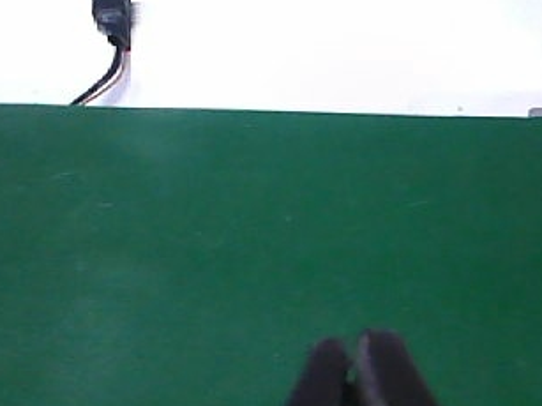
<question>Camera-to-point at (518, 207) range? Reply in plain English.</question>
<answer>13.0 inches from the camera.</answer>
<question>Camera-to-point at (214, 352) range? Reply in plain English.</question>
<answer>12.5 inches from the camera.</answer>
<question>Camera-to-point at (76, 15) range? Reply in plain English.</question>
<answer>20.4 inches from the camera.</answer>
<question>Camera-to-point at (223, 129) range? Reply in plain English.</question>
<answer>14.6 inches from the camera.</answer>
